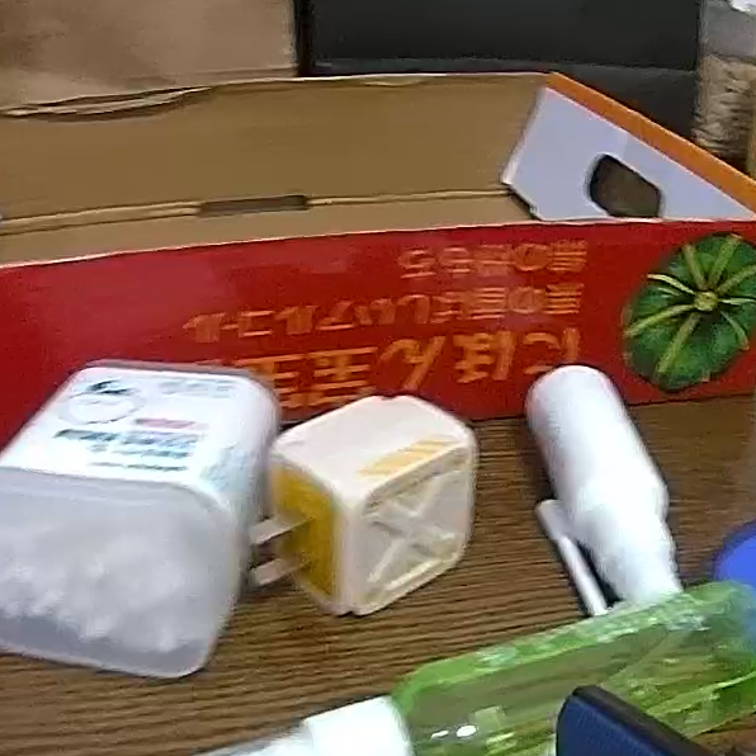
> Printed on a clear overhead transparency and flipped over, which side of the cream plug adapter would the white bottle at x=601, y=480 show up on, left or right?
Left
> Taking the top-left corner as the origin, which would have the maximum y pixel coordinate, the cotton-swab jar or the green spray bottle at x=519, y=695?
The green spray bottle
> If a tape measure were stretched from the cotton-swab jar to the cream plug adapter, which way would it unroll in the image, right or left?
Right
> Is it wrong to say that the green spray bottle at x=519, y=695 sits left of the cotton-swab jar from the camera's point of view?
Yes
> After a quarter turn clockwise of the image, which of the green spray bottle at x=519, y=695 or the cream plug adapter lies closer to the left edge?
The green spray bottle
